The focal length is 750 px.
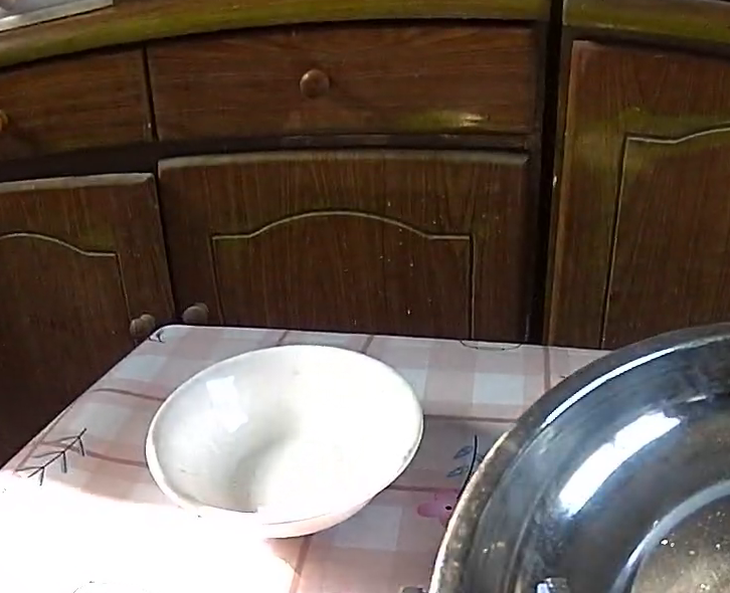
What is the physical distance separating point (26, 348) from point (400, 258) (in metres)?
0.48

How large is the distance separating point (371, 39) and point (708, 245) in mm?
368

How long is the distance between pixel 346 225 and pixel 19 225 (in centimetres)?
38.4

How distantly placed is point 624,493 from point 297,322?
0.63m

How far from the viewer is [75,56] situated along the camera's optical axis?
2.314ft

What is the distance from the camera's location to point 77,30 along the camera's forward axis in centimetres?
69.2

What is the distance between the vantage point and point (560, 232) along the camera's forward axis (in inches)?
27.37

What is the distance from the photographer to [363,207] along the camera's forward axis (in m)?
0.73

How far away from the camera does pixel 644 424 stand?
19.3cm

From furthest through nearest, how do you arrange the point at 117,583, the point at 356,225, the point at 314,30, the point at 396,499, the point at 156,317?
1. the point at 156,317
2. the point at 356,225
3. the point at 314,30
4. the point at 396,499
5. the point at 117,583

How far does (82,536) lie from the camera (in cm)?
40.5

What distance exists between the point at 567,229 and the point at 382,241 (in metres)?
0.18

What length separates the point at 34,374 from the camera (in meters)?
0.89

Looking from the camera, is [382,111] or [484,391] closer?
[484,391]

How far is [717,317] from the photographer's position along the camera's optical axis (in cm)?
69.2

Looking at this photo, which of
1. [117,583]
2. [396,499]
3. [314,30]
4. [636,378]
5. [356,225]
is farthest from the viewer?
[356,225]

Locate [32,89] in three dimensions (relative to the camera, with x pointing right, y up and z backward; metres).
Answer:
(-0.356, 0.229, -0.725)

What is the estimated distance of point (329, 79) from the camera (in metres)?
0.68

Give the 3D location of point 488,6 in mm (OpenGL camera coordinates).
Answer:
(98, 257, -618)

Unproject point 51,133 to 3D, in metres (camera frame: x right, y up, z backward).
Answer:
(-0.338, 0.184, -0.747)

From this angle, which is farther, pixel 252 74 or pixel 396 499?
pixel 252 74

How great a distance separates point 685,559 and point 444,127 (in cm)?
55.7

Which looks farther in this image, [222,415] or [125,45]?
[125,45]
